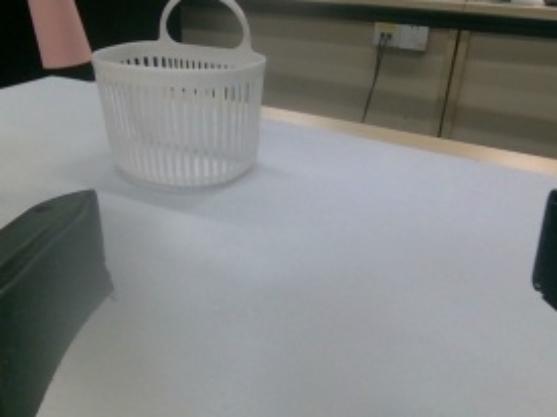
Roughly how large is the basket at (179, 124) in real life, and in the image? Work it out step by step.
True size ≈ 12.9 cm
Edges: (101, 108), (262, 75)
Size in pixels = √((262 − 101)² + (108 − 75)²) = 164 px
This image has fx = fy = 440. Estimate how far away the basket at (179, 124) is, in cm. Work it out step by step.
Distance from the camera = focal length × true size / size in pixels = 440 × 12.9 / 164 = 34.6 cm
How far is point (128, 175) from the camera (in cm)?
36.2
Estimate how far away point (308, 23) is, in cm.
154.7
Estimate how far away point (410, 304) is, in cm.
23.2
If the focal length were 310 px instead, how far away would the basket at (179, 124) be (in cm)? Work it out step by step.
Distance from the camera = focal length × true size / size in pixels = 310 × 12.9 / 164 = 24.4 cm
